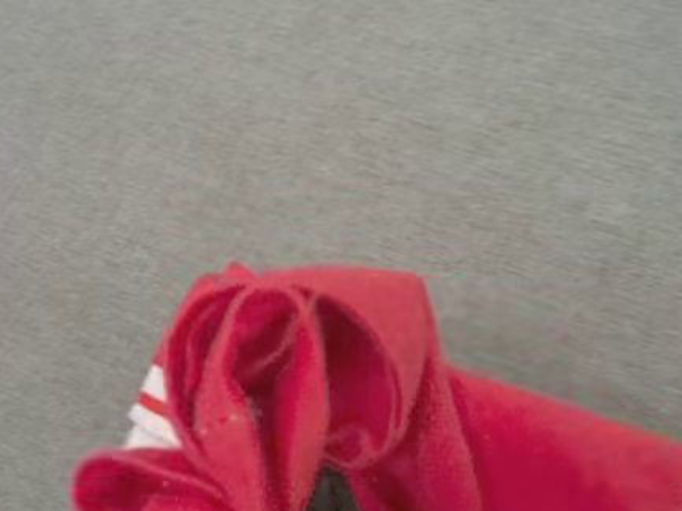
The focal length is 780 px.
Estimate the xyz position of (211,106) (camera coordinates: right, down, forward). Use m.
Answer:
(-0.047, -0.053, 0.284)

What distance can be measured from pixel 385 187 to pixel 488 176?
32 millimetres

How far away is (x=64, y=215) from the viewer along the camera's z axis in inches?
10.61

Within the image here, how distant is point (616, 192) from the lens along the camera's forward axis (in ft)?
0.81

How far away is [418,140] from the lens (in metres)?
0.27

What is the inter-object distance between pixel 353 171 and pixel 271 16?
8.2 cm

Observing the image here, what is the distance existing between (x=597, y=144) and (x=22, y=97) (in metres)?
0.21

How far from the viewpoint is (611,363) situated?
8.66 inches

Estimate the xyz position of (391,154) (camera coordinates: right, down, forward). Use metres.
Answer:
(0.016, -0.032, 0.263)

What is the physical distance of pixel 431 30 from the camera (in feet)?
0.95

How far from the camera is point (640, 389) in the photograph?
21.6cm

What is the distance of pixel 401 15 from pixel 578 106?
0.243 ft

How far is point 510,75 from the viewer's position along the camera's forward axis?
0.28m

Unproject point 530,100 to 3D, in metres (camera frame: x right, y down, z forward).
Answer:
(0.061, -0.049, 0.269)

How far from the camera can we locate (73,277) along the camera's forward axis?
25.7 centimetres

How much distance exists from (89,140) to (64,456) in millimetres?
118

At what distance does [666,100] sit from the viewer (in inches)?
10.38
